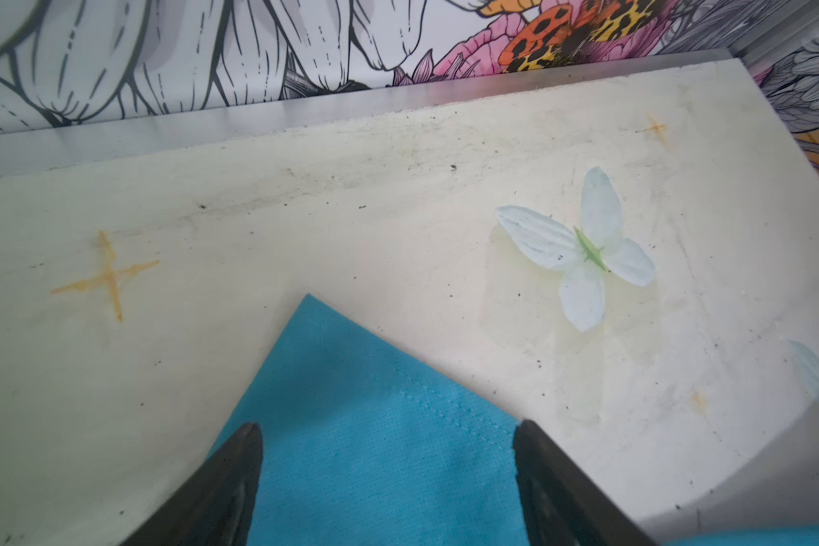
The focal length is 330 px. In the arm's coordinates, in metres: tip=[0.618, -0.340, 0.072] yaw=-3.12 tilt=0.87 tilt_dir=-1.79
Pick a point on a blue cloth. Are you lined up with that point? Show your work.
Blue cloth: at (387, 476)
Spot straight below the gripper: (356, 429)
Offset right in the image ~ 0.014 m
Offset up in the image ~ -0.017 m
Image right, in the arm's axes = (cos(yaw), sin(yaw)) = (cos(-3.12), sin(-3.12)) = (-1.000, -0.022)
Image up, in the arm's axes = (-sin(yaw), cos(yaw)) = (0.022, -1.000)
Move = offset right * image right + offset up * image up = 0.014 * (-1.000, -0.022) + (-0.017) * (0.022, -1.000) = (-0.014, 0.017) m
Goal = tip + move = (0.618, -0.340) + (-0.014, 0.017) = (0.604, -0.323) m
Distance to move = sqrt((-0.014)**2 + 0.017**2) = 0.022 m
Lined up (within 0.02 m)? 0.022 >= 0.02, so no
